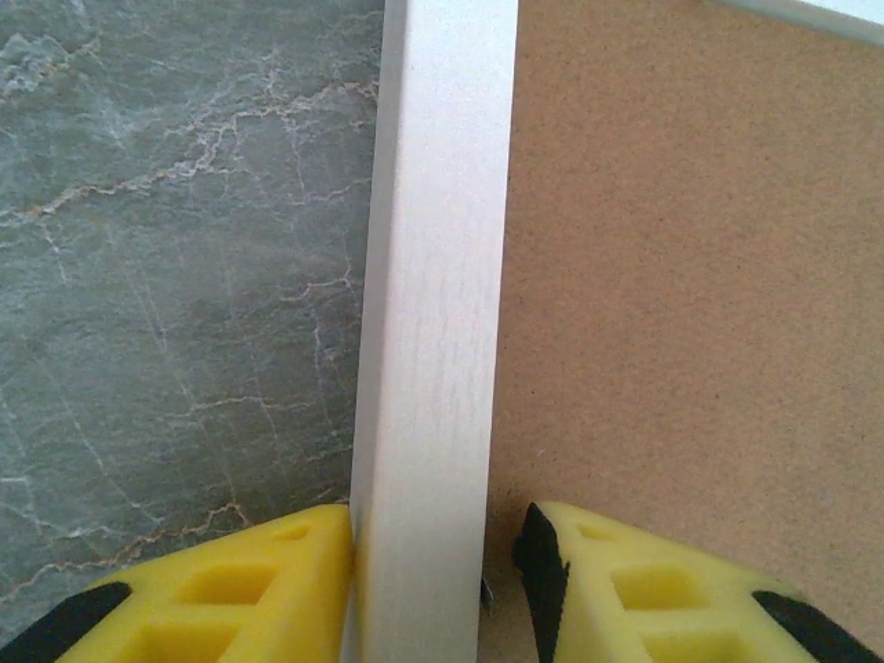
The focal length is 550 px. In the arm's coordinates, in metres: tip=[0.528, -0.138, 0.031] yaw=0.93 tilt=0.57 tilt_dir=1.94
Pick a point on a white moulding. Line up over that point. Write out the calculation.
White moulding: pixel (421, 445)
Where the gripper would land: (442, 533)
Offset right in the picture ≈ -0.007 m
Offset up in the picture ≈ 0.017 m
Picture right, in the arm's axes = (cos(yaw), sin(yaw)) = (cos(0.93), sin(0.93)) = (0.598, 0.802)
Picture up, in the arm's axes = (-sin(yaw), cos(yaw)) = (-0.802, 0.598)
Move = offset right × picture right + offset up × picture up = -0.007 × (0.598, 0.802) + 0.017 × (-0.802, 0.598) = (-0.018, 0.005) m
Goal = tip + move = (0.528, -0.138) + (-0.018, 0.005) = (0.510, -0.133) m
Distance to move = √((-0.018)² + 0.005²) = 0.019 m
Lined up to begin with (within 0.02 m)? 0.019 < 0.02, so yes
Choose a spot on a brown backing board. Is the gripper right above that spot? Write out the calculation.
Brown backing board: pixel (692, 351)
Where the gripper would land: (442, 533)
Offset right in the picture ≈ 0.057 m
Offset up in the picture ≈ 0.030 m
Picture right, in the arm's axes = (cos(yaw), sin(yaw)) = (cos(0.93), sin(0.93)) = (0.598, 0.802)
Picture up, in the arm's axes = (-sin(yaw), cos(yaw)) = (-0.802, 0.598)
Move = offset right × picture right + offset up × picture up = 0.057 × (0.598, 0.802) + 0.030 × (-0.802, 0.598) = (0.010, 0.064) m
Goal = tip + move = (0.528, -0.138) + (0.010, 0.064) = (0.538, -0.074) m
Distance to move = √(0.010² + 0.064²) = 0.065 m
Lined up (within 0.02 m)? 0.065 ≥ 0.02, so no
